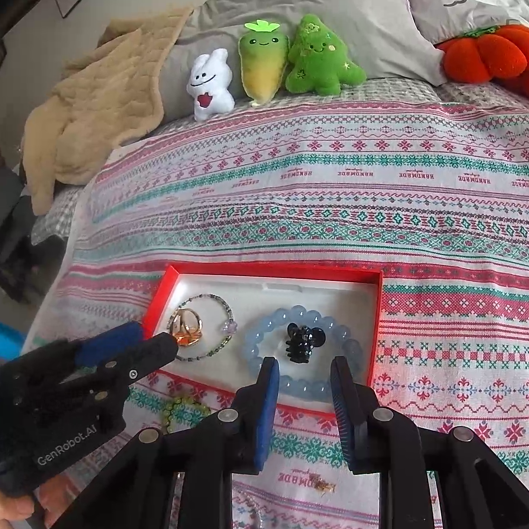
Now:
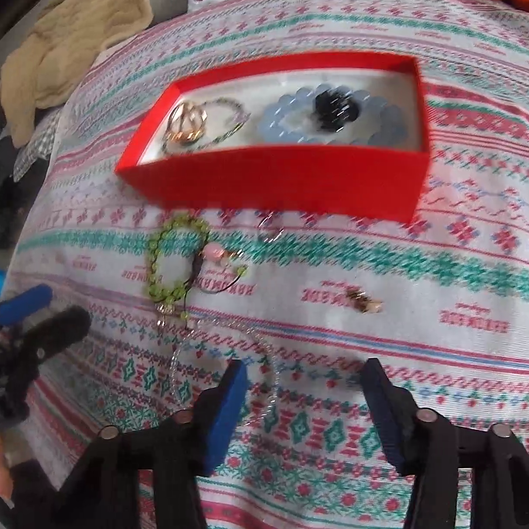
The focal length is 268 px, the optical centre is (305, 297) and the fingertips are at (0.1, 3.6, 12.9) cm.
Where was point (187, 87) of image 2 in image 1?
[185, 271]
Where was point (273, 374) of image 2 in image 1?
[258, 520]
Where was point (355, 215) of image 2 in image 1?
[321, 417]
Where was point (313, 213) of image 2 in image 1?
[289, 412]
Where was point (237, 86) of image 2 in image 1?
[228, 282]
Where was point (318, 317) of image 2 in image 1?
[290, 492]
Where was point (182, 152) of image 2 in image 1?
[184, 357]
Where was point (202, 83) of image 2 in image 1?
[199, 271]
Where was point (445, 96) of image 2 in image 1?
[417, 277]
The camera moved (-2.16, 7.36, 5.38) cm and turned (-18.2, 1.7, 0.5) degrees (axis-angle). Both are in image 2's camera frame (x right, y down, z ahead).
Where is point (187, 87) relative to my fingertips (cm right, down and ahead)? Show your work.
Match in image 1: (185, 271)
Lens distortion: too large to triangulate
Depth by eye ≈ 14.3 cm
Right of the camera ≈ -9.0 cm
Down from the camera ≈ -16.1 cm
From the fingertips = (right, down, depth) - fingertips = (-9.0, -16.1, 14.3) - (0.1, 3.6, 12.9) = (-9.1, -19.7, 1.4) cm
Between the fingers? no
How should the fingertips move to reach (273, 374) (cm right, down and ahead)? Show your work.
Match in image 1: (258, 520)
Lens distortion: too large to triangulate
Depth by eye ≈ 13.4 cm
Right of the camera ≈ -1.6 cm
Down from the camera ≈ 4.0 cm
From the fingertips = (right, down, depth) - fingertips = (-1.6, 4.0, 13.4) - (0.1, 3.6, 12.9) = (-1.7, 0.4, 0.5) cm
Between the fingers? yes
